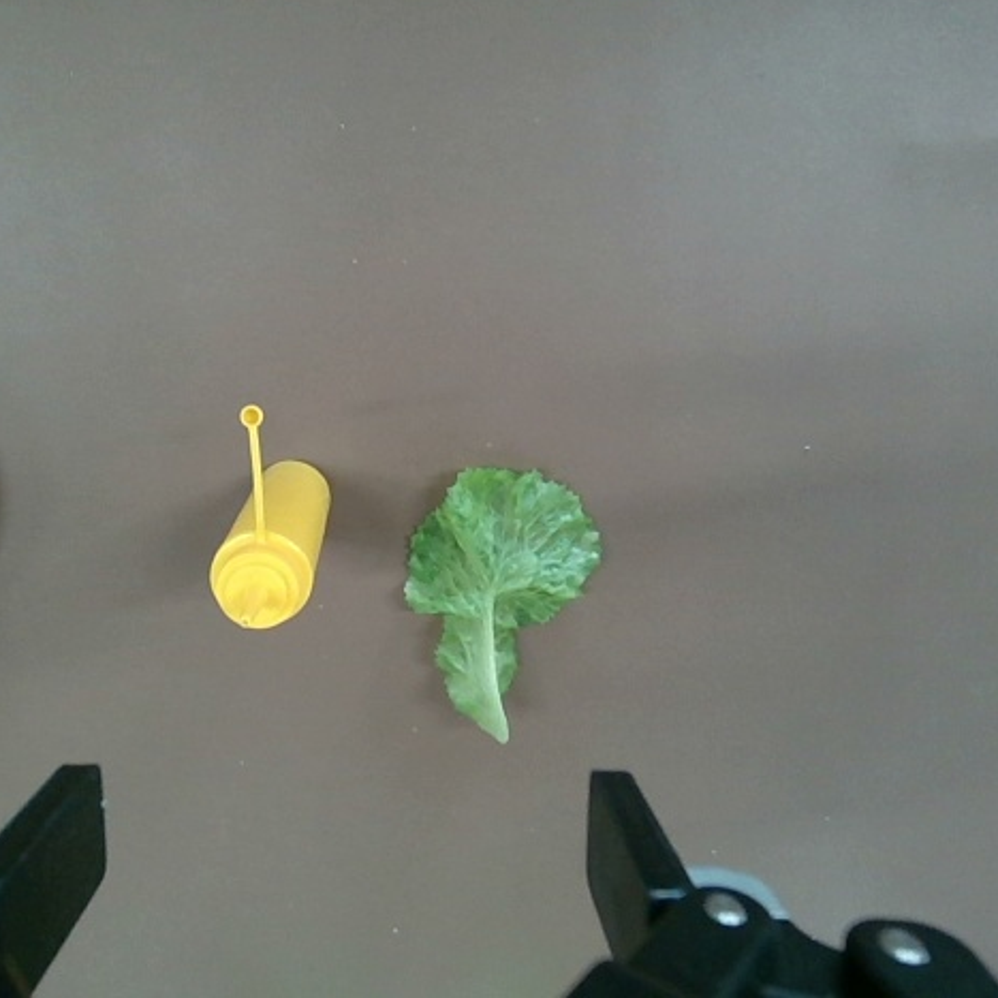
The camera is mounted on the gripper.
1. In a mirrored, selfie-style preview of this shot, which way from the yellow squeeze bottle at column 270, row 550 is the green lettuce leaf: left or right?
left
2. Turn this picture upside down. Is the green lettuce leaf then on the right or left of the yellow squeeze bottle at column 270, row 550?
left
